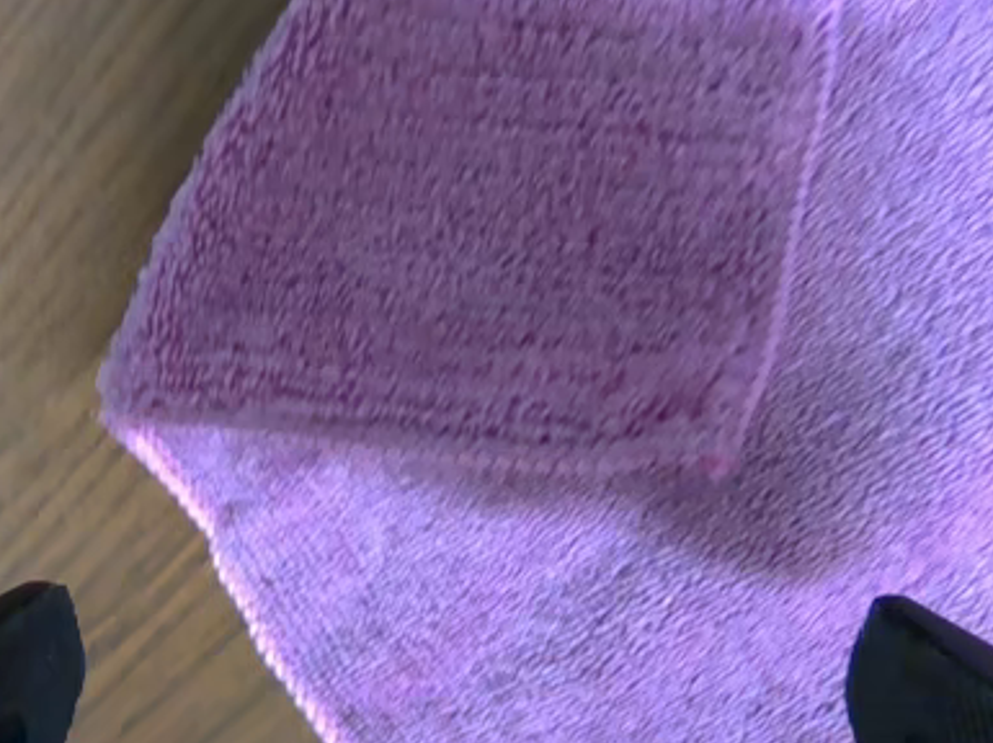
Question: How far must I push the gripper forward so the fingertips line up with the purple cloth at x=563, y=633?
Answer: 1.2 inches

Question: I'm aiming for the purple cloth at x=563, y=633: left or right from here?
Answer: right

